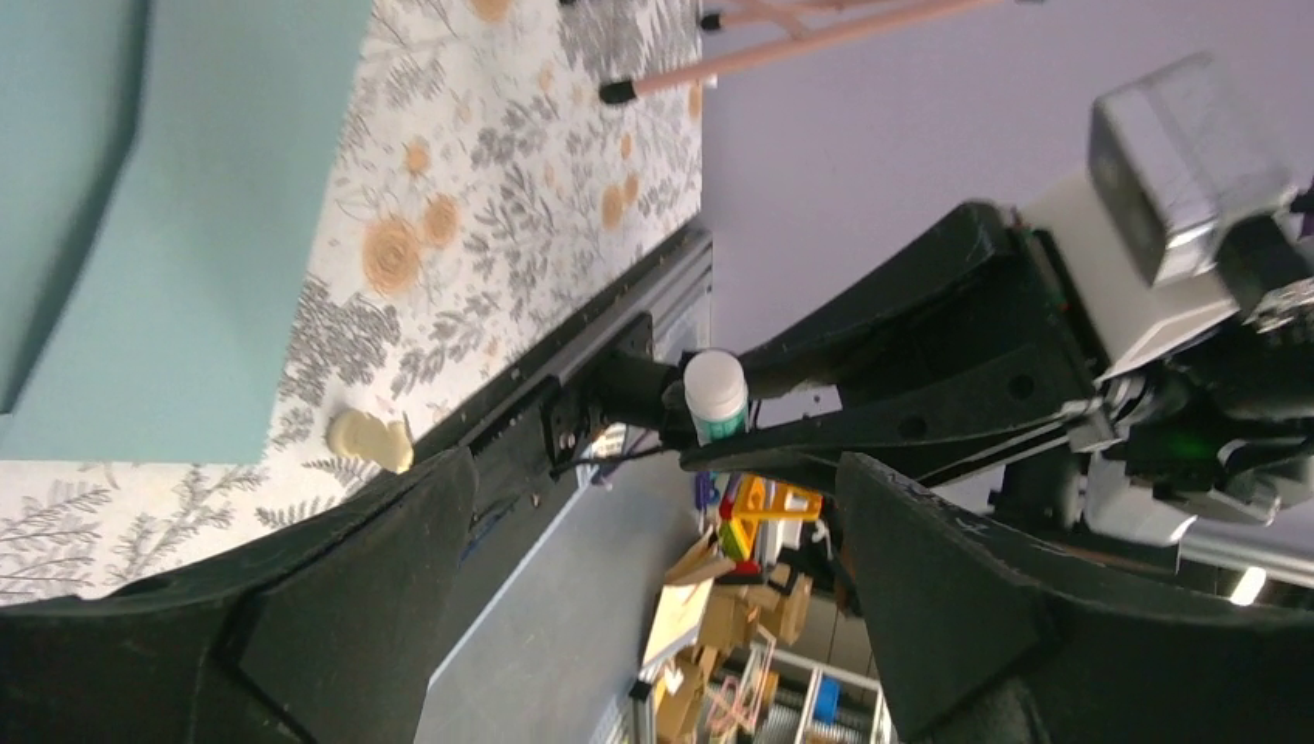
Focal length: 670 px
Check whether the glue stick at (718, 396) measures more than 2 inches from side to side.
no
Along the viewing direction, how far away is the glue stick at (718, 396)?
20.0 centimeters
